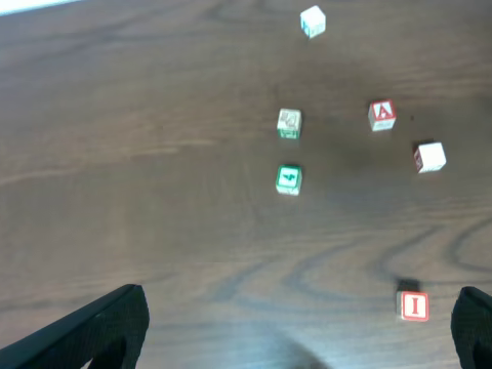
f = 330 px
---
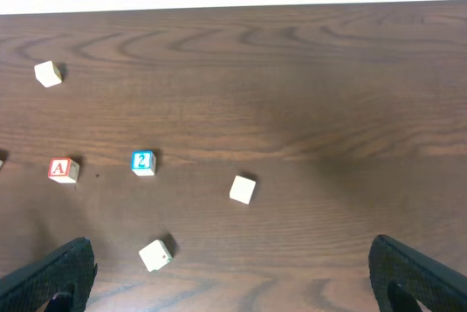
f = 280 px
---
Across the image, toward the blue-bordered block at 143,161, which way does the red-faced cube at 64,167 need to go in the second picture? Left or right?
right
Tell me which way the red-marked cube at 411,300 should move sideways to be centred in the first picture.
left
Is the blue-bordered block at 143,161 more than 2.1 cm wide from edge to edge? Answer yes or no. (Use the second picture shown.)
yes
